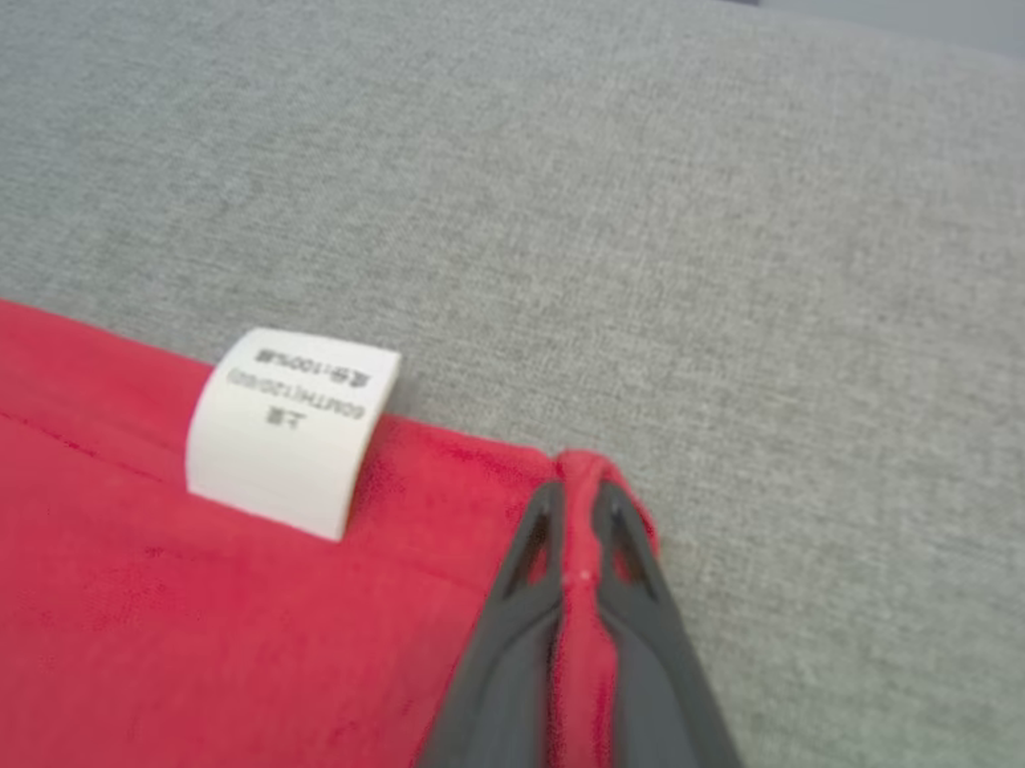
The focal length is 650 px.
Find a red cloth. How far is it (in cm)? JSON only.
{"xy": [90, 686], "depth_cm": 8.8}
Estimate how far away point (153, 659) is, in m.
0.090
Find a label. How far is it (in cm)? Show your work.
Position in the image: (297, 387)
Edges: (255, 513), (314, 336)
Size in pixels = √((314 − 255)² + (513 − 336)²) = 187 px
Real size ≈ 3.0 cm
Distance from the camera = focal length × real size ÷ size in pixels = 650 × 3.0 ÷ 187 = 10.4 cm
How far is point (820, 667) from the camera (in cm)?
9.6
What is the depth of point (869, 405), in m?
0.115
